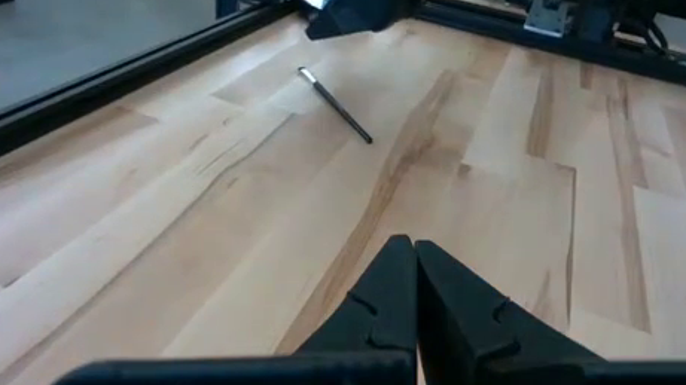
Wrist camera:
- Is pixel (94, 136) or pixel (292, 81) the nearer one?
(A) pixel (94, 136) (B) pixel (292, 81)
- (A) pixel (94, 136)
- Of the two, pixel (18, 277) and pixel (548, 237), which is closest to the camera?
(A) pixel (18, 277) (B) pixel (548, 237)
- (A) pixel (18, 277)
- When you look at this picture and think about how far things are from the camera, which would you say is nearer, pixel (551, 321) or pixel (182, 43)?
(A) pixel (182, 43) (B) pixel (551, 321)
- (B) pixel (551, 321)
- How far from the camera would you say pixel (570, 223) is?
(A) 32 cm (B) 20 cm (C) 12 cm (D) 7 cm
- (A) 32 cm
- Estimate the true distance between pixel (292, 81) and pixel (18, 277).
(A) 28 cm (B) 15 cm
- (A) 28 cm
